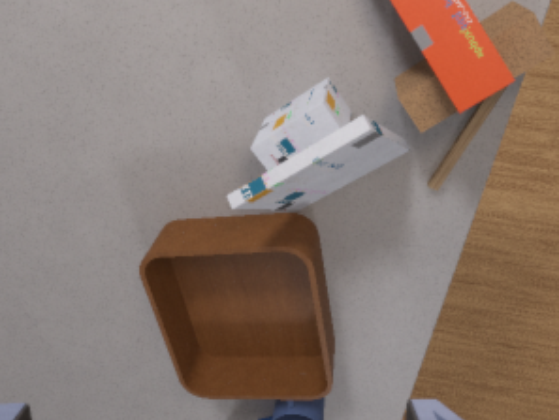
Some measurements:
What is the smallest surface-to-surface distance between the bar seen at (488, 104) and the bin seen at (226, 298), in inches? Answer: 5.7
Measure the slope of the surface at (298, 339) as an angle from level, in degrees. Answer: 0
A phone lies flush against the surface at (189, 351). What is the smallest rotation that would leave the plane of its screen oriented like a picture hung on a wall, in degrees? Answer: 0
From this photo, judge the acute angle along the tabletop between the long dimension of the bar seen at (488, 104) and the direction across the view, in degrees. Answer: 68
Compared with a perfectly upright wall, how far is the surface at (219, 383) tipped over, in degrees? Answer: 0
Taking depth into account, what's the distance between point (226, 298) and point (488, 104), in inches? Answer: 16.6
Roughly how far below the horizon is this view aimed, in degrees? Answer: 57
